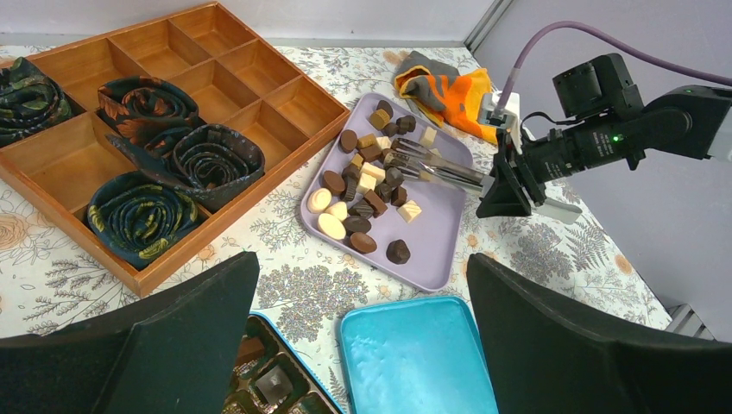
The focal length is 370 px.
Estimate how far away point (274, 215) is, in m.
0.453
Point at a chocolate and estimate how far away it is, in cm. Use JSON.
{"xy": [362, 241], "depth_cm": 45.9}
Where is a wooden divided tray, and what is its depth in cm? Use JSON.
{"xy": [194, 47], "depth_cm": 48.7}
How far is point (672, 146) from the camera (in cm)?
37.4
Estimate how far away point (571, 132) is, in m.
0.443
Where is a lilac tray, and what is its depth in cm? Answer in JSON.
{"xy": [428, 235], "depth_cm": 53.2}
